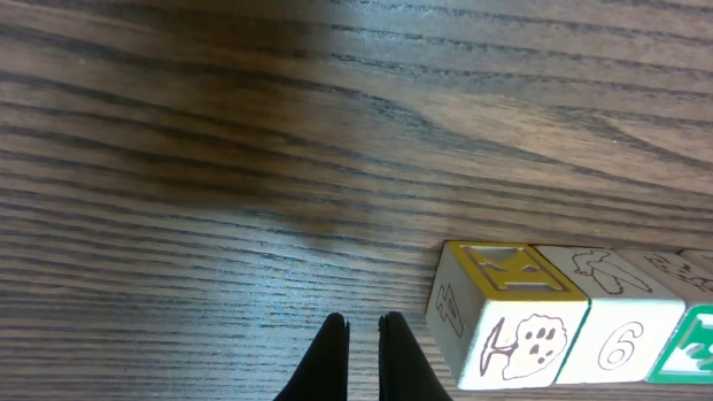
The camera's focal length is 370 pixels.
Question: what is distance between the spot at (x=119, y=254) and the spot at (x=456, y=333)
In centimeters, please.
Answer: 9.5 centimeters

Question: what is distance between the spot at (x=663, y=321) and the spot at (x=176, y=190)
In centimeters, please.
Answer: 13.6 centimeters

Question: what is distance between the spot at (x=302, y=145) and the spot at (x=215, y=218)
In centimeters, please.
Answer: 3.1 centimeters

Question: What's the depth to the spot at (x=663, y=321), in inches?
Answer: 4.0 inches

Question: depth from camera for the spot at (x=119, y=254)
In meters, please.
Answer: 0.102 meters

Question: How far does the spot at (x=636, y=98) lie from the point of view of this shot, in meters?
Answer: 0.107 meters

